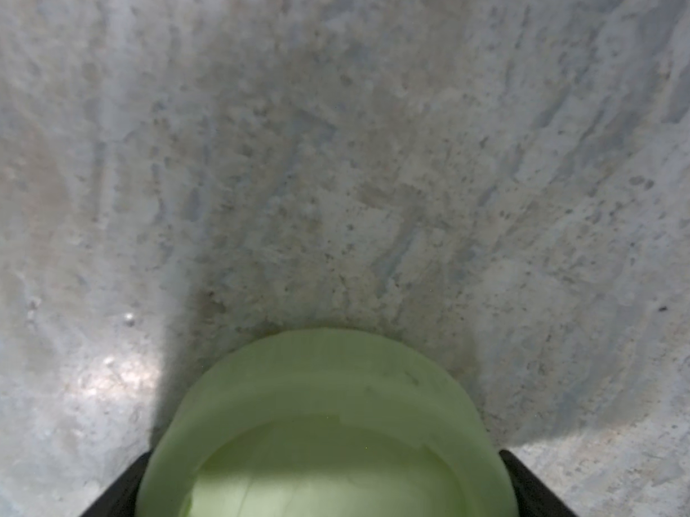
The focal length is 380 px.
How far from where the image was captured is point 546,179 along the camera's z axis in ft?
0.278

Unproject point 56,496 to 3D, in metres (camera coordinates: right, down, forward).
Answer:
(-0.074, 0.057, 0.093)

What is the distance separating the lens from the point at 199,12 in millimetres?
66

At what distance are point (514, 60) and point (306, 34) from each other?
4.1cm

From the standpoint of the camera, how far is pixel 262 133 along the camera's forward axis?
0.074 meters

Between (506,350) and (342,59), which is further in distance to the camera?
(506,350)

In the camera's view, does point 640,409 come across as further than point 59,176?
Yes

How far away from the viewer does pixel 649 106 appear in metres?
0.083

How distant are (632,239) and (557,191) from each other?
23mm

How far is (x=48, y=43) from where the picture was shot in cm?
6.4

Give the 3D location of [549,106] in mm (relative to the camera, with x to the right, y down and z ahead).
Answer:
(41, -29, 80)

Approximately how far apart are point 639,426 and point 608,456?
12 mm

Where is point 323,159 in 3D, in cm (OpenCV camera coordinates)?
(-0.4, -1.9, 7.7)

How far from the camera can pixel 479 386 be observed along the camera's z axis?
0.323ft

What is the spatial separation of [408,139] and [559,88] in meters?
0.032

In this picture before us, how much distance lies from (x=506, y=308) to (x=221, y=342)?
0.221 ft

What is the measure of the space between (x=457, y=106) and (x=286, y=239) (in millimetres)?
43

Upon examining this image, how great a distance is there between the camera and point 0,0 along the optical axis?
0.061 meters

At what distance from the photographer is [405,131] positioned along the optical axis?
0.078 metres

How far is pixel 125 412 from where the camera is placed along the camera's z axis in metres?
0.088

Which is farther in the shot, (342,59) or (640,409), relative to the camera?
(640,409)
